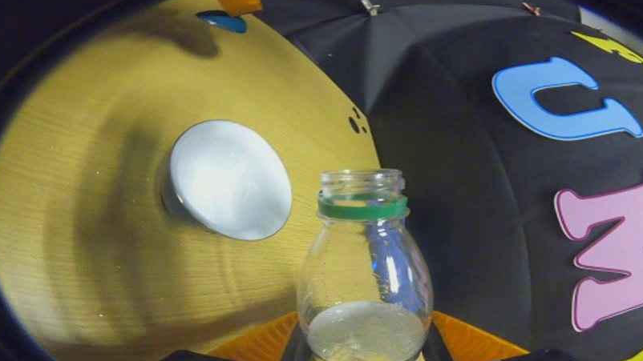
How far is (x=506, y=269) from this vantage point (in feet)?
1.169

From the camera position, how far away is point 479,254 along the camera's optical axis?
404 millimetres

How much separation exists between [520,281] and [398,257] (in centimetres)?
44.5

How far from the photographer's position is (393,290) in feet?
0.278

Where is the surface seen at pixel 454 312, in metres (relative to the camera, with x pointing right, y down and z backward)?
(0.266, 0.300, -0.399)

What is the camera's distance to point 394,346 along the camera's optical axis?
81mm

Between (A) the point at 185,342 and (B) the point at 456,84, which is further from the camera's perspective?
(B) the point at 456,84

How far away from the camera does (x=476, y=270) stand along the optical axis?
0.397 m

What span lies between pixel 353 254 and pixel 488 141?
502 millimetres

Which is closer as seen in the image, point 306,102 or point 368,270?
point 368,270

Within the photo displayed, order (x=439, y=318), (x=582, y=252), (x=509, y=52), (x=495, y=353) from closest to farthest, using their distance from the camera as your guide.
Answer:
(x=495, y=353), (x=439, y=318), (x=582, y=252), (x=509, y=52)

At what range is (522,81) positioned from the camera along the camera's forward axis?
1.226 ft

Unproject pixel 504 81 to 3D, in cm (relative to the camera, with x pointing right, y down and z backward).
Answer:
(36.2, -26.2, -39.9)

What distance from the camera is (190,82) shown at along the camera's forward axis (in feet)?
0.625

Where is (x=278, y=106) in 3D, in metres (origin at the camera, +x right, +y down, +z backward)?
(-0.056, -0.106, -0.308)

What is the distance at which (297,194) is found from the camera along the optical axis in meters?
0.285

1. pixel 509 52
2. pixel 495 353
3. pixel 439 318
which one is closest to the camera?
pixel 495 353

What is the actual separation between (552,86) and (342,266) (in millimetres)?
581

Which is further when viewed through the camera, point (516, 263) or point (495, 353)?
point (516, 263)

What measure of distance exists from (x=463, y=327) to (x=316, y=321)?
7.1cm

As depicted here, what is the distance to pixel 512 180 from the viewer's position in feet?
1.294
